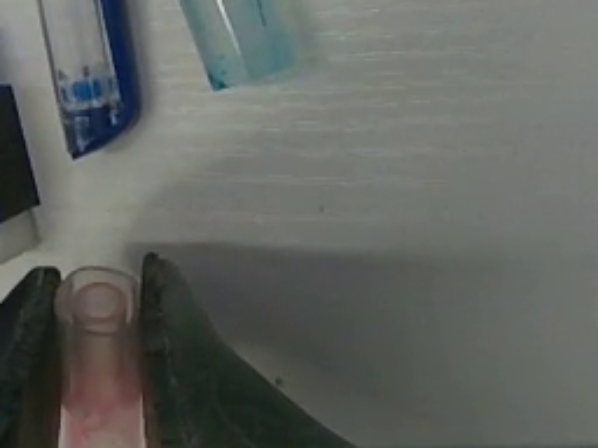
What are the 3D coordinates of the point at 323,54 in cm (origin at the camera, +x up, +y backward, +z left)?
(2.4, -13.1, -0.3)

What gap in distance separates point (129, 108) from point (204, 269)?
0.093ft

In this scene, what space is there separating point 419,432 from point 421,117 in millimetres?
47

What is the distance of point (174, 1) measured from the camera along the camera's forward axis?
136mm

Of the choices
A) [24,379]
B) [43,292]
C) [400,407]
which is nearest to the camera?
[24,379]

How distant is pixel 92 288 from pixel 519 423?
0.06 m

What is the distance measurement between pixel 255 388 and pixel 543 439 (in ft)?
0.19

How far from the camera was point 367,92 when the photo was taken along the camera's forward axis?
0.427 ft

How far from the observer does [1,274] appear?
0.538ft

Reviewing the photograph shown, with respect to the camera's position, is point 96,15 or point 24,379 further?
point 96,15

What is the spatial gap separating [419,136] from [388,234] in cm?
1.5

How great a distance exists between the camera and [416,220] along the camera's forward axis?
0.438ft

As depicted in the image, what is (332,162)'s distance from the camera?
13.5 centimetres

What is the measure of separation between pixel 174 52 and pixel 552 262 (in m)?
0.06

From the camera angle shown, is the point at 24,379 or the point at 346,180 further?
the point at 346,180

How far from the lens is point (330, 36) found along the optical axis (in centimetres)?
13.0

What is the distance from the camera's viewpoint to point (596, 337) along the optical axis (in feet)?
0.42

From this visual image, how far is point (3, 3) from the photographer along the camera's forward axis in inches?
5.77

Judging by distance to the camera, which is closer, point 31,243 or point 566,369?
point 566,369

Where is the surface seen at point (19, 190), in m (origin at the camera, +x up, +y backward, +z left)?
(0.006, -0.151, 0.047)

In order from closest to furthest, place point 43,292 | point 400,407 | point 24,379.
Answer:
point 24,379, point 43,292, point 400,407

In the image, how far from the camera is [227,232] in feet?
0.47

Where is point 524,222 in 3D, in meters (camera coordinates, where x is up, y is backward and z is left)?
(0.000, -0.128, -0.029)
